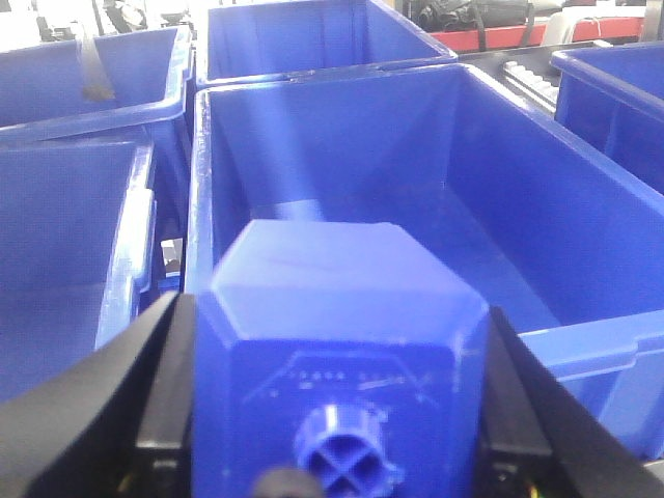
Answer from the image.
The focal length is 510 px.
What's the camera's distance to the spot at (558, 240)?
Approximately 0.491 m
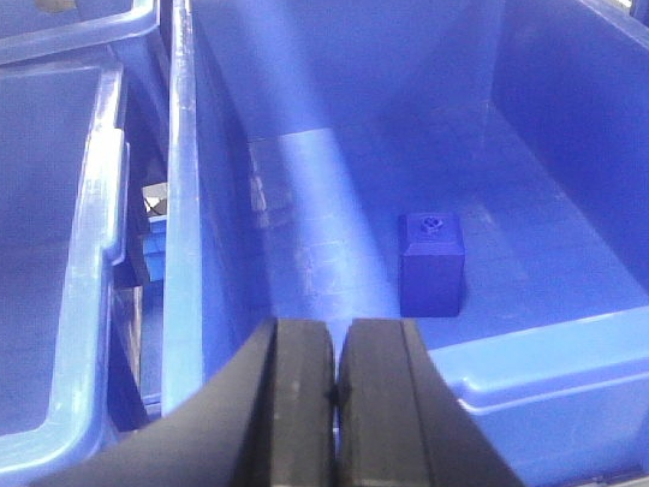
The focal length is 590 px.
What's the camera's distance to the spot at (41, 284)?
Approximately 0.524 m
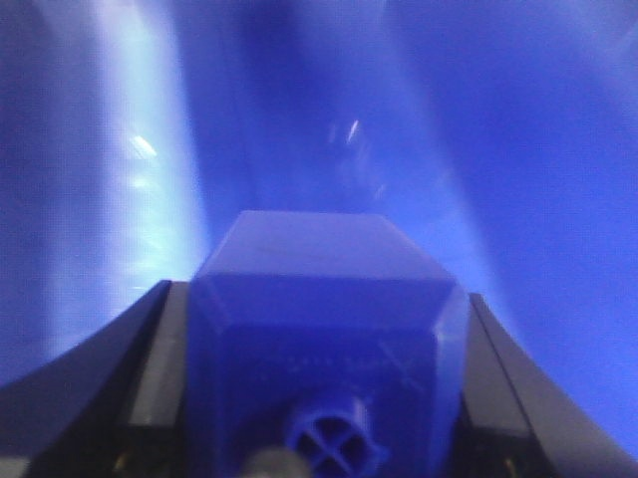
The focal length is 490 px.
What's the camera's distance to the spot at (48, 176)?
Approximately 0.350 m
